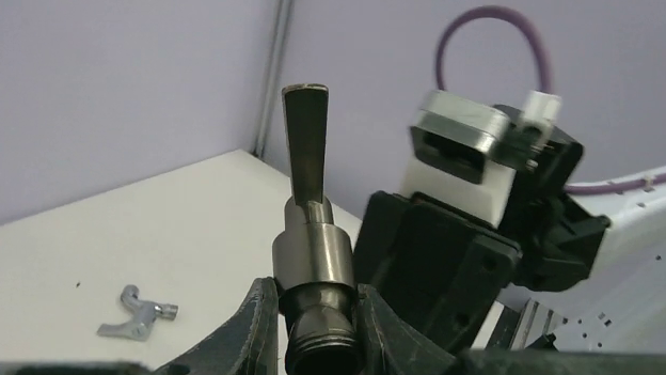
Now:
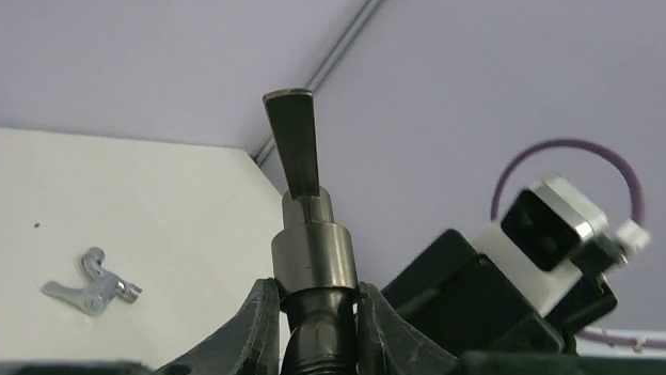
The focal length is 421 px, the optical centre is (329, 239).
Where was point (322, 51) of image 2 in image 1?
[270, 29]
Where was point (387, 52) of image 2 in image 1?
[328, 2]
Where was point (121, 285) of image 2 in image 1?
[158, 308]
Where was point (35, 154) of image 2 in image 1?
[59, 227]
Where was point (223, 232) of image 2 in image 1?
[239, 231]
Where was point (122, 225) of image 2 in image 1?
[147, 259]
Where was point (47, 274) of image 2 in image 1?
[97, 319]
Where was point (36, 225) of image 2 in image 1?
[78, 285]
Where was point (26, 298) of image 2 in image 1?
[86, 344]
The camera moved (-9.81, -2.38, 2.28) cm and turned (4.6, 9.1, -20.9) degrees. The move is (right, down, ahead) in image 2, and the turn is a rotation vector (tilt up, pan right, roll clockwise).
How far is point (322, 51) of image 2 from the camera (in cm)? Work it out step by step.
Same point in image 1: (270, 29)
Lens distortion: small
Corrected for the turn = (270, 29) rotated by (-4.6, -9.1, 20.9) degrees = (278, 46)
Parallax in x = 278 - 322 = -44 px
Pixels from centre = 278 - 329 = -51 px
Depth = (focal length × move right - pixels from centre × move ahead) / parallax = (421 × (-9.81) - (-51) × 2.28) / (-44) = (-4130.01 - (-116.28)) / (-44) = -4013.73 / (-44) = 91.2 cm
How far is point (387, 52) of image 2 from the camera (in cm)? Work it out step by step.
Same point in image 1: (328, 2)
Lens distortion: small
Corrected for the turn = (328, 2) rotated by (-4.6, -9.1, 20.9) degrees = (339, 47)
Parallax in x = 339 - 387 = -48 px
Pixels from centre = 339 - 329 = 10 px
Depth = (focal length × move right - pixels from centre × move ahead) / parallax = (421 × (-9.81) - 10 × 2.28) / (-48) = (-4130.01 - 22.8) / (-48) = -4152.81 / (-48) = 86.5 cm
